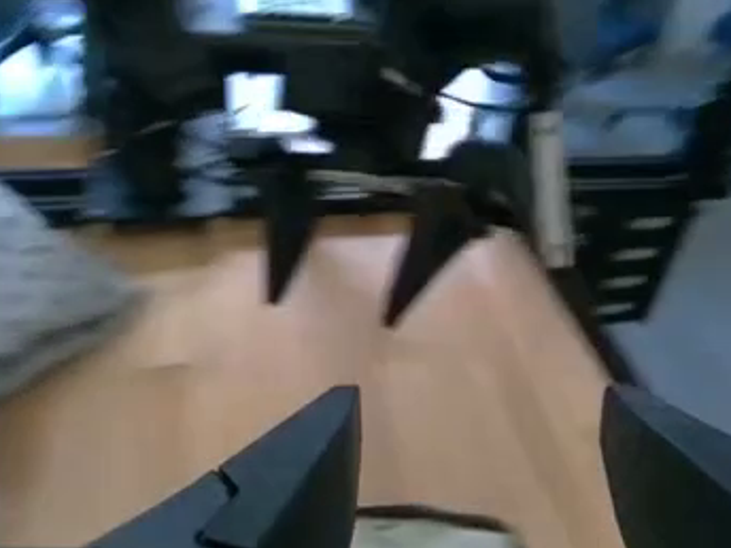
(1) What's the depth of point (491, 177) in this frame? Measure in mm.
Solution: It's 362 millimetres away.
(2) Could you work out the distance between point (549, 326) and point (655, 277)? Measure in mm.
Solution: Approximately 304 millimetres.
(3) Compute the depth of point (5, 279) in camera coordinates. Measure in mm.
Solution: About 518 millimetres from the camera.
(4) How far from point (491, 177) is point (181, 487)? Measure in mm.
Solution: It comes to 277 millimetres.
